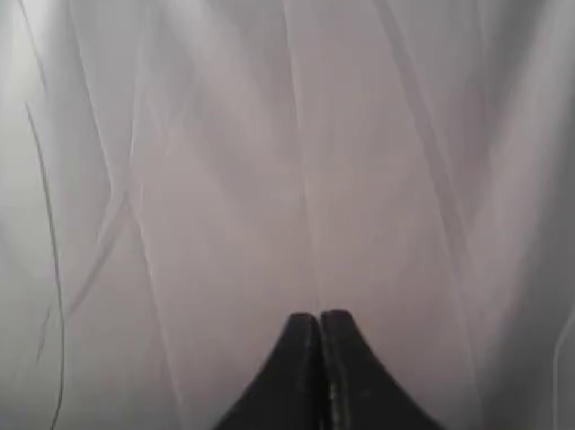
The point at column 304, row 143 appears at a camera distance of 30.5 inches.
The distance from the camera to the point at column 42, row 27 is 29.4 inches.
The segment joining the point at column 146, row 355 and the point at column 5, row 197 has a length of 12.2 inches.
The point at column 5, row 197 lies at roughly 32.4 inches from the camera.
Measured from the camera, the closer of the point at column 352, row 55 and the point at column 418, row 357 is the point at column 352, row 55.
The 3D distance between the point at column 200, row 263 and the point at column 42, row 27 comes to 15.0 inches.
